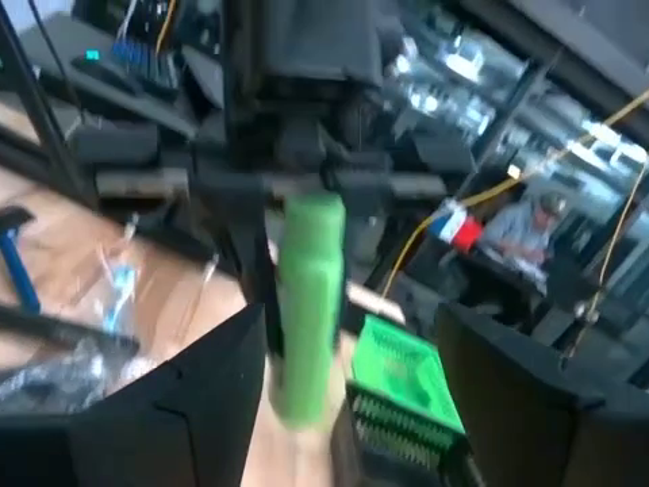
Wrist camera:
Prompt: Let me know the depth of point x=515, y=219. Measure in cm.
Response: 295.3 centimeters.

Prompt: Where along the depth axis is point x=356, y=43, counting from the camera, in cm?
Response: 16.1 centimeters.

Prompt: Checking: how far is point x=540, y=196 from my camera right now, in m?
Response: 3.147 meters.

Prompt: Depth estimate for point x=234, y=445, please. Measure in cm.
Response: 7.8 centimeters.

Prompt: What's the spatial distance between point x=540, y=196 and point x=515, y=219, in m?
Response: 0.368 meters.

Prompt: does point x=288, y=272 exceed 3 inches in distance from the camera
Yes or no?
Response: Yes.

